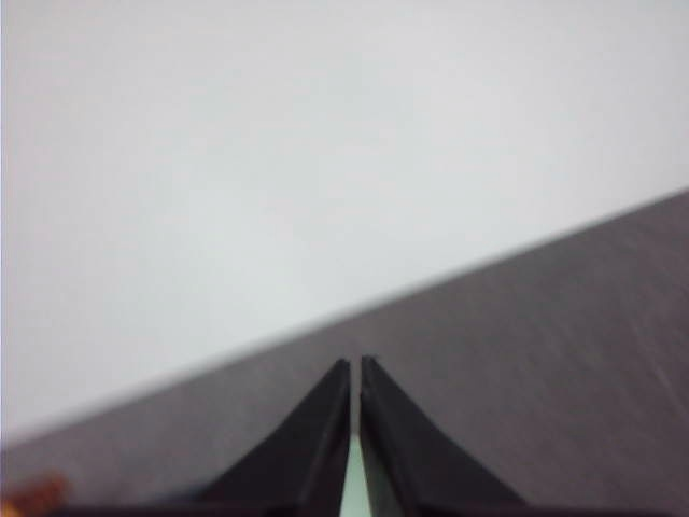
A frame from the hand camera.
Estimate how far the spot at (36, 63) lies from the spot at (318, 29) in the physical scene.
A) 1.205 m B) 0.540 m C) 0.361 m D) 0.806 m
C
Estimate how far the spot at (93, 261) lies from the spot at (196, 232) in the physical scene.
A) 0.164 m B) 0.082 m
A
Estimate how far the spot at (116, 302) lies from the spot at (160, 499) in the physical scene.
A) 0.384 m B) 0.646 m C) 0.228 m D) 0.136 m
A
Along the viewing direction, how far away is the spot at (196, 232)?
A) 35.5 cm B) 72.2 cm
B
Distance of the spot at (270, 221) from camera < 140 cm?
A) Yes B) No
A
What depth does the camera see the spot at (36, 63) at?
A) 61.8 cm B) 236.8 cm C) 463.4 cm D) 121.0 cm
A
